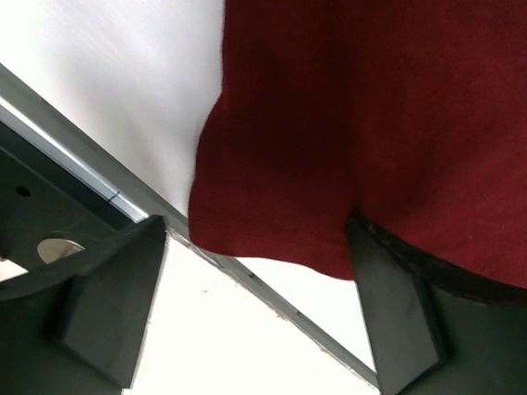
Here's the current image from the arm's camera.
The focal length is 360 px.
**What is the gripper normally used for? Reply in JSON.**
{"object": "gripper", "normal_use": "grasping and holding objects"}

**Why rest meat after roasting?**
To help it keep its juices

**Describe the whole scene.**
A dark red cloth lies on a white surface, with its lower edge between two dark gripper fingers. A grey metal rail runs diagonally beneath the cloth's edge. At the left is part of a dark panel with a small hole and a round metallic piece.

**Can you confirm the metal rail @ column 52, row 133 lies to the right of the end effector? Answer yes or no.**
No

**How far in the gripper's pointing direction does the metal rail @ column 52, row 133 lie beyond the fingertips? I need it in inches. Just the number.**
1.0

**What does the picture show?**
A close view of a dark red cloth on a white surface, with a diagonal metal rail and two dark gripper fingers near its edge.

